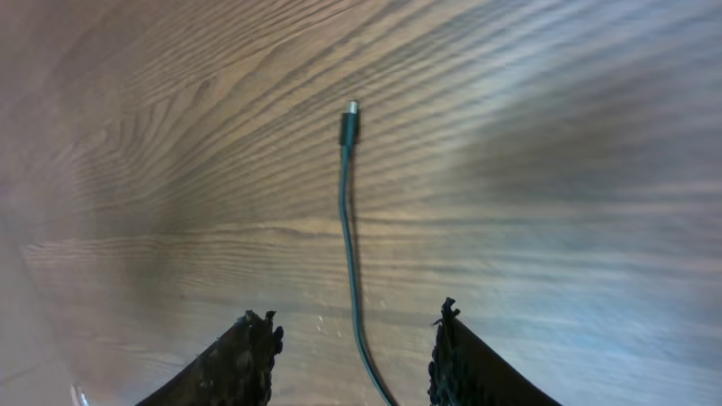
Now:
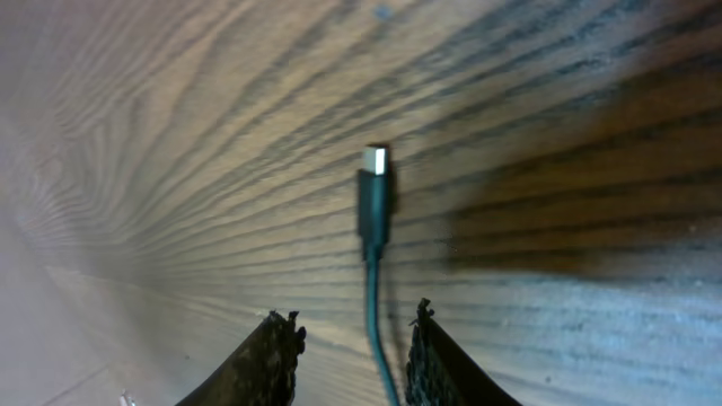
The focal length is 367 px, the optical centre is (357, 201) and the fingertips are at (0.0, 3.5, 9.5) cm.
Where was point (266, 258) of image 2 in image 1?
[278, 180]
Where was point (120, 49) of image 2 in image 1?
[204, 50]
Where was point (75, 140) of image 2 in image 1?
[132, 113]
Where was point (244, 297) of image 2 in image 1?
[254, 215]
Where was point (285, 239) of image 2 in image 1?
[294, 163]
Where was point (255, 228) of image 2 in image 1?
[275, 159]
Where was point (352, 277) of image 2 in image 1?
[333, 179]
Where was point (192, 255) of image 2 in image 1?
[217, 190]
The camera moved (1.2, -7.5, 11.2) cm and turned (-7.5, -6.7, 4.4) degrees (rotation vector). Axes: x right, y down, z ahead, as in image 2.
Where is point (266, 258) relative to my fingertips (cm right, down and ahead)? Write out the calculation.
In image 1: (278, 180)
Lens distortion: small
Corrected for the turn = (278, 180) rotated by (7.5, 6.7, -4.4) degrees = (318, 137)
Disparity in y = 137 - 258 = -121 px
Pixels from centre = 137 - 201 = -64 px
Depth = (focal length * move down - pixels from centre * move ahead) / disparity = (367 * (-7.5) - (-64) * 11.2) / (-121) = (-2752.5 - (-716.8)) / (-121) = -2035.7 / (-121) = 16.8 cm
Right of the camera = (x - centre x) * depth / focal length = (266 - 357) * 16.8 / 367 = -4.2 cm
Down from the camera = (y - centre y) * depth / focal length = (258 - 201) * 16.8 / 367 = 2.6 cm
From the fingertips = (right, down, depth) - fingertips = (-4.2, 2.6, 16.8) - (0.0, 3.5, 9.5) = (-4.2, -0.9, 7.3) cm
Would the fingertips close on that exact spot? no
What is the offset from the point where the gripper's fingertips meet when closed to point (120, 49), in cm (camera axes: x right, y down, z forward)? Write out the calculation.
In image 1: (204, 50)
Lens distortion: small
Corrected for the turn = (204, 50) rotated by (7.5, 6.7, -4.4) degrees = (232, 10)
Disparity in x = 232 - 120 = 112 px
Pixels from centre = 232 - 357 = -125 px
Depth = (focal length * move right - pixels from centre * move ahead) / disparity = (367 * 1.2 - (-125) * 11.2) / 112 = (440.4 - (-1400)) / 112 = 1840.4 / 112 = 16.4 cm
Right of the camera: about -10.8 cm
Down from the camera: about -6.9 cm
From the fingertips = (right, down, depth) - fingertips = (-10.8, -6.9, 16.4) - (0.0, 3.5, 9.5) = (-10.8, -10.4, 6.9) cm
Would the fingertips close on that exact spot? no
